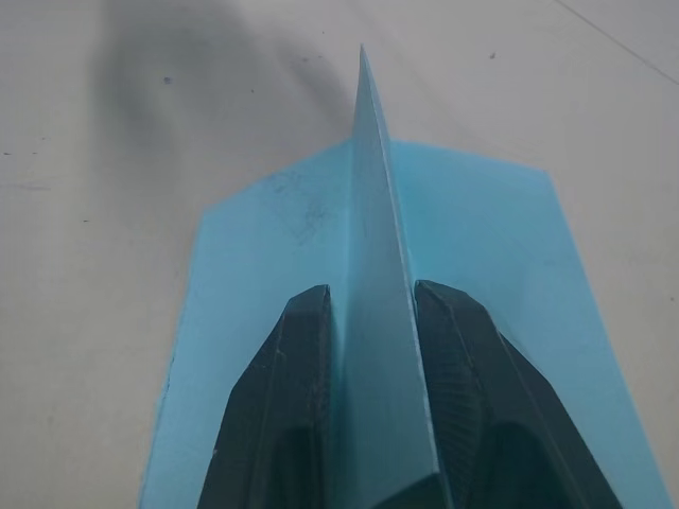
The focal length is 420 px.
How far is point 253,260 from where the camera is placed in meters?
0.113

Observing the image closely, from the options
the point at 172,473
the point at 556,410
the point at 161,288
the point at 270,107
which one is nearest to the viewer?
the point at 556,410

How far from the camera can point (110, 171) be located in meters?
0.136

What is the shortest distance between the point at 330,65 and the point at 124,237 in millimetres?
116

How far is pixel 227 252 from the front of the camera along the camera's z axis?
0.382ft

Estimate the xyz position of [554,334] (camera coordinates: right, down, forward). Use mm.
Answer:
(57, 22, 110)

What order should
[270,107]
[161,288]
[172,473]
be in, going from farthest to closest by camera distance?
[270,107] > [161,288] > [172,473]

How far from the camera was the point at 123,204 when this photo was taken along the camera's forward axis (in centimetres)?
13.0

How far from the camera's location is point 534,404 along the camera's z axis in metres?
0.061

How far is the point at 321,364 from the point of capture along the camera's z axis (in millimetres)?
67

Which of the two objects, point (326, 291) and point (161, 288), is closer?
point (326, 291)

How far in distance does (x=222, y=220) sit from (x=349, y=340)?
63 millimetres

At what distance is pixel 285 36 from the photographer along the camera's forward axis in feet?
0.623

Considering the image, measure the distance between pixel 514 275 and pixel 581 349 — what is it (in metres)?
0.026

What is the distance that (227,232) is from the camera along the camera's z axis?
0.122 m

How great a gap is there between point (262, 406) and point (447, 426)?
0.028 m

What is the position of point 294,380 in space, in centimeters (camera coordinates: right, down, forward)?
(-0.7, 2.0, 6.4)

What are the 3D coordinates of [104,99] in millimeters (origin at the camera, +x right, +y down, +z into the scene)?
(-89, -57, 155)

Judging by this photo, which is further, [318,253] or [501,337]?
[318,253]

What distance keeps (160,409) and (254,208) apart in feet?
0.194

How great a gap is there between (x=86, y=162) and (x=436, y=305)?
0.409ft

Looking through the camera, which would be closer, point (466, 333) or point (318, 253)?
point (466, 333)

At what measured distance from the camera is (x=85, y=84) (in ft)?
0.515
